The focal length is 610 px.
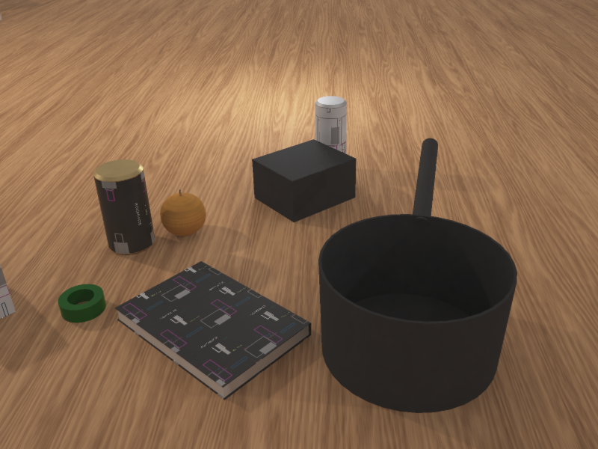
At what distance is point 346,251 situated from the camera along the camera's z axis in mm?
701

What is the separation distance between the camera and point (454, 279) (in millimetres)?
721

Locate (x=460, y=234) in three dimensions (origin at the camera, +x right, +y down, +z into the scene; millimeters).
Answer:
(185, 12, 692)

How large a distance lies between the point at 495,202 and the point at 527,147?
9.76 inches

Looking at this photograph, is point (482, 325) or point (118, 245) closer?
point (482, 325)

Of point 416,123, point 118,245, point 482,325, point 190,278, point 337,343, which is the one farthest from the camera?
point 416,123

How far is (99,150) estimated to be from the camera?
3.920 feet

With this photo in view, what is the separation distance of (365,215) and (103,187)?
1.278ft

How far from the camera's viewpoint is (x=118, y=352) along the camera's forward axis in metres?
0.684

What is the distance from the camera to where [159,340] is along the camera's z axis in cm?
67.3

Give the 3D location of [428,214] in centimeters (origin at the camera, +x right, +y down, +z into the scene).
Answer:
(15.3, -1.2, 71.4)

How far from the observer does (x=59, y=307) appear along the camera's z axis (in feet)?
2.429

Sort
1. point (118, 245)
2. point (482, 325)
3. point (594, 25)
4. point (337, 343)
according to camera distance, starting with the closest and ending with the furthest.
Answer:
point (482, 325)
point (337, 343)
point (118, 245)
point (594, 25)

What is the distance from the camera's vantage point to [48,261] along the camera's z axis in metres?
0.850

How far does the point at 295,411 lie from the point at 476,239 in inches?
10.80

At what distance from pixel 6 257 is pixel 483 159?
816 millimetres

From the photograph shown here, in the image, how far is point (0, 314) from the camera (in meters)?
0.739

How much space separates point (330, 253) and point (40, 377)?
13.39 inches

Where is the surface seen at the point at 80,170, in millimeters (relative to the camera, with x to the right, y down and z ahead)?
(-401, -98, 1111)

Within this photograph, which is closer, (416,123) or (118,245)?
(118,245)

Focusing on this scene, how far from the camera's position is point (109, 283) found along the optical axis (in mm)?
802

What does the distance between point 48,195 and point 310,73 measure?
2.703 feet

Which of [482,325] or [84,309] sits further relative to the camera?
[84,309]
